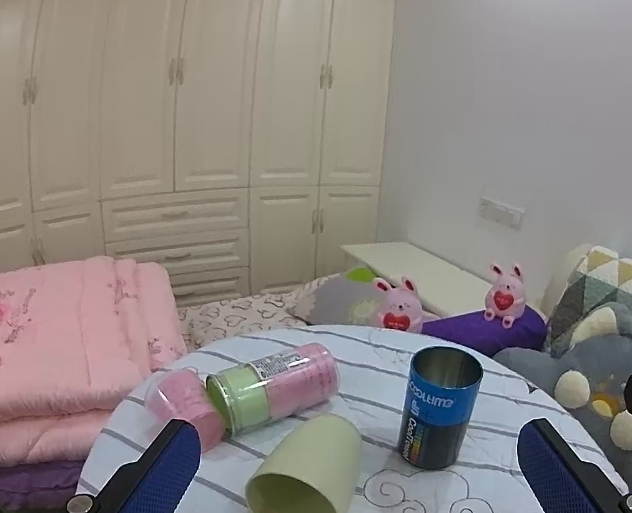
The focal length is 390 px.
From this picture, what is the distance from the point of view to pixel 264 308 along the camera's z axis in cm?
163.9

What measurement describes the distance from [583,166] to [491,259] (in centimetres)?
58.6

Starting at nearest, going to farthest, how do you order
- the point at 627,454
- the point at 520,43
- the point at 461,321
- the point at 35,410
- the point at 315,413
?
the point at 315,413
the point at 627,454
the point at 35,410
the point at 461,321
the point at 520,43

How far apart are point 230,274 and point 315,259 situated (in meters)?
0.515

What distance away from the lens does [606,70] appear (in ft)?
2.970

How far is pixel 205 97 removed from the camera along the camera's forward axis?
5.918ft

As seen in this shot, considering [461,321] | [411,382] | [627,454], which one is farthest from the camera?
[461,321]

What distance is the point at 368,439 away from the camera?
14.23 inches

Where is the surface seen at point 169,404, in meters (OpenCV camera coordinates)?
(-0.144, 0.137, 0.332)

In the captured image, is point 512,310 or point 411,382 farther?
point 512,310

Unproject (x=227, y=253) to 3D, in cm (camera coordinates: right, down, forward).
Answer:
(-48.7, -2.3, 207.7)

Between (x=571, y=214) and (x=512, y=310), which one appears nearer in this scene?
(x=512, y=310)

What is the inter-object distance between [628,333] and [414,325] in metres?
0.535

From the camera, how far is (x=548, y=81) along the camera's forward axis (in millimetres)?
1142

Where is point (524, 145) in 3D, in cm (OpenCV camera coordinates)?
(78.5, -45.9, 129.5)

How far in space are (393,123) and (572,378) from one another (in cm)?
177.2

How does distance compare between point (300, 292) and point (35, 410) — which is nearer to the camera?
point (35, 410)

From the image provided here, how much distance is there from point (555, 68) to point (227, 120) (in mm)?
1525

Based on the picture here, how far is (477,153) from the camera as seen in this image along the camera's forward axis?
60.71 inches

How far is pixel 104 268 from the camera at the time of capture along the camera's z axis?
1325mm

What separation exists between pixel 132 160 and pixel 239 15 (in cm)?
91.8

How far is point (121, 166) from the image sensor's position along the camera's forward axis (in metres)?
1.740

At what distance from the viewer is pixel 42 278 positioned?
3.784 ft
